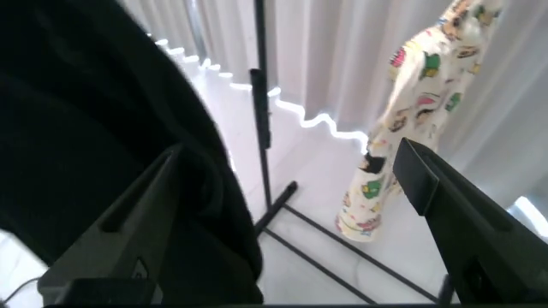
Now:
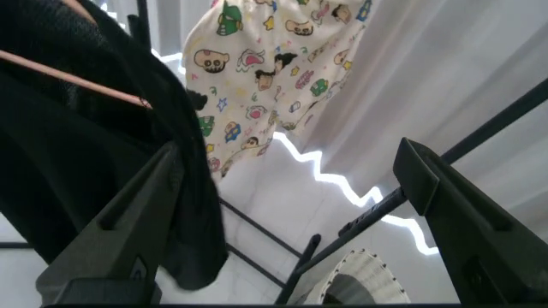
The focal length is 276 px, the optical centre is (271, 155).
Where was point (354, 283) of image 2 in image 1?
out of view
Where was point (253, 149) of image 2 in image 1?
[390, 186]
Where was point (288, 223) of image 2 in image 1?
[414, 260]
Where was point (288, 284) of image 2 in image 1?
out of view
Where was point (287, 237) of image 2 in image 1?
[415, 277]
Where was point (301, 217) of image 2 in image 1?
[430, 253]
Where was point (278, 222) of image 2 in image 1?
[402, 258]
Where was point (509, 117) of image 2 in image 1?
out of view
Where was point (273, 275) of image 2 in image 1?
out of view
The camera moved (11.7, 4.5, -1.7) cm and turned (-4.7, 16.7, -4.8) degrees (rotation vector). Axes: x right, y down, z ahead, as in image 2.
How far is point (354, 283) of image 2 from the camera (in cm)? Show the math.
Match in image 1: out of view, so can't triangulate
Depth ≈ 86.9 cm
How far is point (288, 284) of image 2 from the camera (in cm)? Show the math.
Match in image 1: out of view, so can't triangulate
Depth ≈ 105.8 cm
